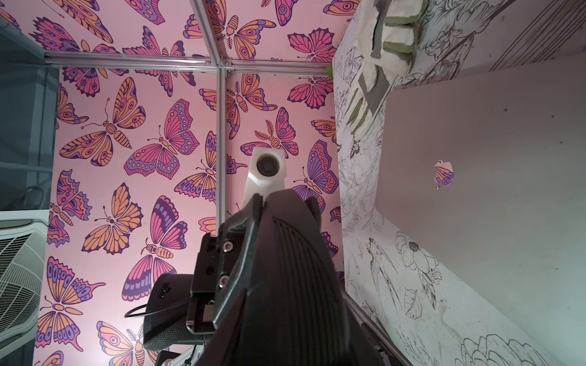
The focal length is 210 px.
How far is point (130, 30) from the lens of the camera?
60.7cm

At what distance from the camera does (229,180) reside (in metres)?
0.737

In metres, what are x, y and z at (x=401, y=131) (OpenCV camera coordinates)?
(0.180, -0.080, 0.356)

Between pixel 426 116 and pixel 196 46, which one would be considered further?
pixel 196 46

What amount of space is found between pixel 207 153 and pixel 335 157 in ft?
1.508

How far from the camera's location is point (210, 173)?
73.1 cm

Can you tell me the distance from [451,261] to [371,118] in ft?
0.939

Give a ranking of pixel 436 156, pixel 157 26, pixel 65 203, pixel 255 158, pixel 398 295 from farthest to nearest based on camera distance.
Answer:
pixel 65 203
pixel 157 26
pixel 398 295
pixel 436 156
pixel 255 158

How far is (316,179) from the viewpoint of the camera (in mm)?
773

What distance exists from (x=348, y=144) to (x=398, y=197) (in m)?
0.272

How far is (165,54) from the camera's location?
0.708 metres

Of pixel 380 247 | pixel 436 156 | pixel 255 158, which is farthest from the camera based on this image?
pixel 380 247

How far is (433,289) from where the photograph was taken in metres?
0.313

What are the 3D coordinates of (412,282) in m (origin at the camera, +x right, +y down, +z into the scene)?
(0.196, 0.152, 0.359)

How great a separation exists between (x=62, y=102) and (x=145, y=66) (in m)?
0.293

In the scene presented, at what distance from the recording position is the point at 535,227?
19.2 cm

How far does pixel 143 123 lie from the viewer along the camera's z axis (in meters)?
0.721

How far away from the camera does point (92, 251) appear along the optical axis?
674 mm

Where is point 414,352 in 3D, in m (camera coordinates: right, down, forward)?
(0.199, 0.259, 0.358)

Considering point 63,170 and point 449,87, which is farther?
point 63,170

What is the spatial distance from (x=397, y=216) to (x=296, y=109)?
0.545m

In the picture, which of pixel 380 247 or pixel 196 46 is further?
pixel 196 46

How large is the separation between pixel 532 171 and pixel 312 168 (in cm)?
60.1
